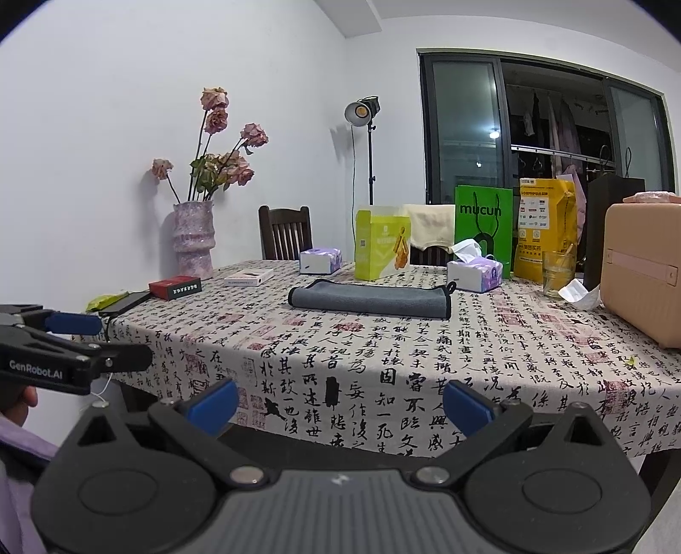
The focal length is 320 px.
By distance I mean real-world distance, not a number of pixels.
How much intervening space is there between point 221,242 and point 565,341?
1.129 meters

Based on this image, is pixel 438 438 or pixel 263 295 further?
pixel 263 295

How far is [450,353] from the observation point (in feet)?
1.262

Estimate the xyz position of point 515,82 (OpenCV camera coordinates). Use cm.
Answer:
(190.6, -247.0, 244.9)

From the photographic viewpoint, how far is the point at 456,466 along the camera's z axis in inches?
2.27

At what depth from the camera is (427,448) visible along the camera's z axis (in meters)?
0.351

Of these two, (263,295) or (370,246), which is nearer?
(263,295)

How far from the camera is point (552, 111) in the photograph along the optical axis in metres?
2.447

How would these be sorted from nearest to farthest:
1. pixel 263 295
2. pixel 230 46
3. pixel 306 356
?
pixel 306 356 → pixel 263 295 → pixel 230 46

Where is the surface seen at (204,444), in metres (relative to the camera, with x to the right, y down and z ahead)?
(-0.032, 0.032, 0.063)

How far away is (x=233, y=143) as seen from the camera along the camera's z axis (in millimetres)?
1095

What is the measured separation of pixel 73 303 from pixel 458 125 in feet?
8.516

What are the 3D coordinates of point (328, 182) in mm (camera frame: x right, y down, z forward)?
(-95, -817, 1985)

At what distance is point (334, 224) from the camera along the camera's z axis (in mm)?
2105

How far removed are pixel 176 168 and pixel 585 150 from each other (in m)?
4.033

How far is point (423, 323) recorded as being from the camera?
493mm

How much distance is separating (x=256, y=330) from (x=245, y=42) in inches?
54.11

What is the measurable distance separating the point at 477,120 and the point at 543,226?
1808 millimetres

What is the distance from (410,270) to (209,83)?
101.9 centimetres

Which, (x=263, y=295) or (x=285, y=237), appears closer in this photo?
(x=263, y=295)

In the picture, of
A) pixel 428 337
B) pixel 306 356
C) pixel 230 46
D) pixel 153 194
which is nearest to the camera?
pixel 306 356

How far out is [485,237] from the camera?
846mm

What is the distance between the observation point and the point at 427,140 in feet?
7.011
